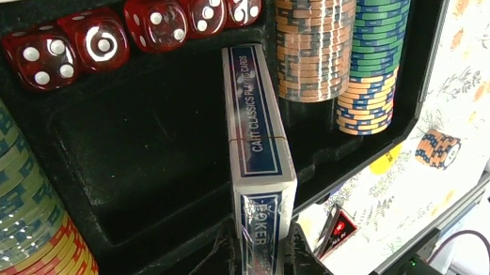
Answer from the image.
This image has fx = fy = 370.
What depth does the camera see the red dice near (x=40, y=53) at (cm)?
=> 11.1cm
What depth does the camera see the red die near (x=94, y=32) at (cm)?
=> 11.9cm
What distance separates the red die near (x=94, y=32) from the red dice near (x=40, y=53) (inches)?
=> 0.7in
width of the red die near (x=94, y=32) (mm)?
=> 17mm
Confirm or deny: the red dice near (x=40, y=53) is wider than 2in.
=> no
